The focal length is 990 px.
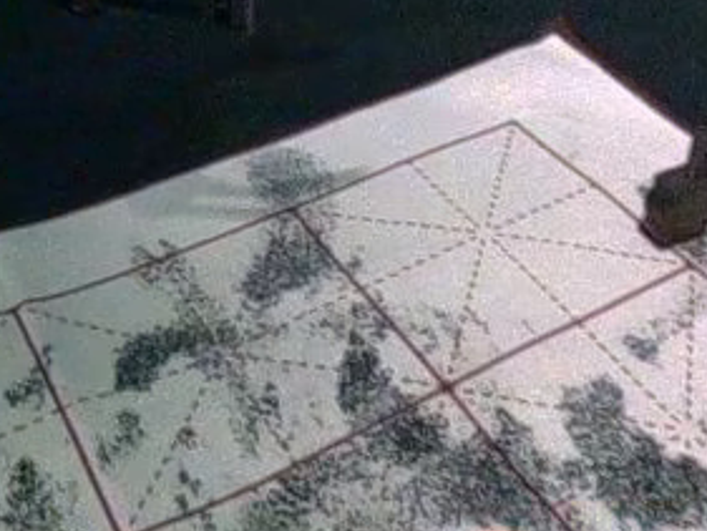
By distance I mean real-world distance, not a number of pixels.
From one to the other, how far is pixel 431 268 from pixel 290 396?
2.68 inches

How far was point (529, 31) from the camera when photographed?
0.436 m

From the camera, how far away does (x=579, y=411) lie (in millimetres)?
280

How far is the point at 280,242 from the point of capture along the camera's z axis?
342mm

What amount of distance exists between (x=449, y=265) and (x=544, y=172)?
0.061 m

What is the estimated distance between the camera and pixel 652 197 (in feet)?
1.059

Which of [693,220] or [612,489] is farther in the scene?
[693,220]

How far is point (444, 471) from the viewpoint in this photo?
0.269 meters

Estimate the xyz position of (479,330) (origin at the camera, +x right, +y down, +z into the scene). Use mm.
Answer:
(39, 20, 306)

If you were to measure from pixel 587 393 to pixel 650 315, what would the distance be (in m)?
0.039

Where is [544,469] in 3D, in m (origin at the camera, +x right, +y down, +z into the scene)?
(0.052, 0.056, 0.267)

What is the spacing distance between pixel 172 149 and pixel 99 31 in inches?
4.02

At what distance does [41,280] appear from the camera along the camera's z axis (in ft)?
1.096

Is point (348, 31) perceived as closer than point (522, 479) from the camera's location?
No

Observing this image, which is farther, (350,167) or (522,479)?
(350,167)

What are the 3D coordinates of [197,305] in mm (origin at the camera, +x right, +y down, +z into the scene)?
(-49, 13, 322)

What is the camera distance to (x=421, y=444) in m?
0.276

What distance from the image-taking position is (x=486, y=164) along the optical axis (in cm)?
36.7

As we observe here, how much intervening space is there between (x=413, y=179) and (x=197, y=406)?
122 millimetres

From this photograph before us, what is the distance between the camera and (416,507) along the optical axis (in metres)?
0.262

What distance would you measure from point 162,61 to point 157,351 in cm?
17.0

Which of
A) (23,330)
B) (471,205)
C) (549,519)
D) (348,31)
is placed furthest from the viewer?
(348,31)

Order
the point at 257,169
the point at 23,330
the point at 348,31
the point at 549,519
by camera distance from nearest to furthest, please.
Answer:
the point at 549,519 < the point at 23,330 < the point at 257,169 < the point at 348,31
